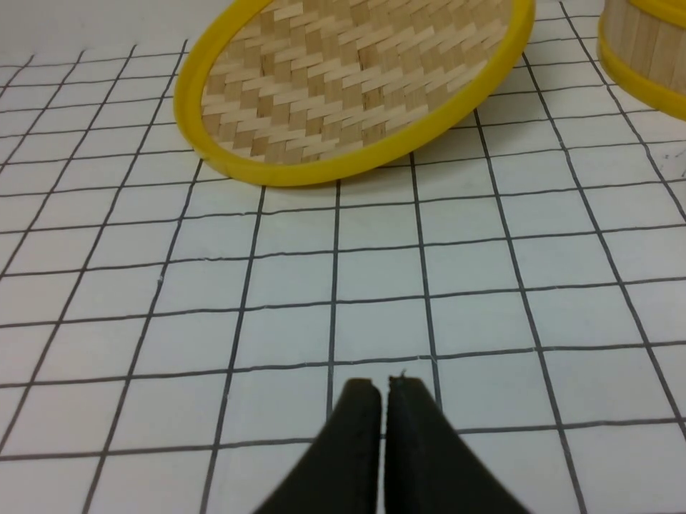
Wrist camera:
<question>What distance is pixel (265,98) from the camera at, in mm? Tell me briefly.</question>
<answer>Pixel (265,98) has a depth from the camera of 480 mm.</answer>
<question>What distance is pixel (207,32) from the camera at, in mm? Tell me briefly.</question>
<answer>Pixel (207,32) has a depth from the camera of 535 mm.</answer>
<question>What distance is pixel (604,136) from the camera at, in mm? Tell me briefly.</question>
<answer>Pixel (604,136) has a depth from the camera of 417 mm.</answer>
